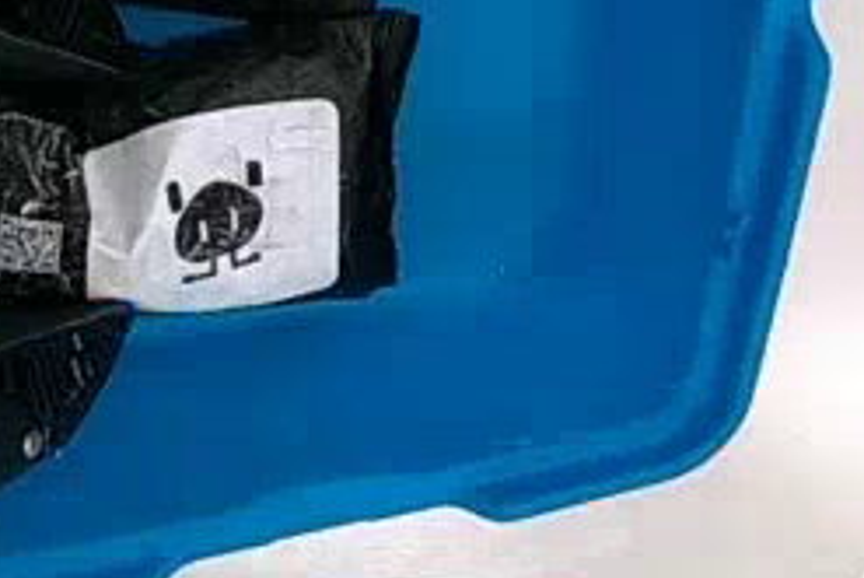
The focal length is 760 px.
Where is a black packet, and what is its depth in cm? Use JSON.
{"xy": [36, 131], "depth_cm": 15.5}
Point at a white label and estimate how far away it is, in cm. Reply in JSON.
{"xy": [215, 187], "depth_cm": 16.7}
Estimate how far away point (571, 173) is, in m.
0.238
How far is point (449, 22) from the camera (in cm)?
21.7
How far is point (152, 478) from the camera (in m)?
0.189
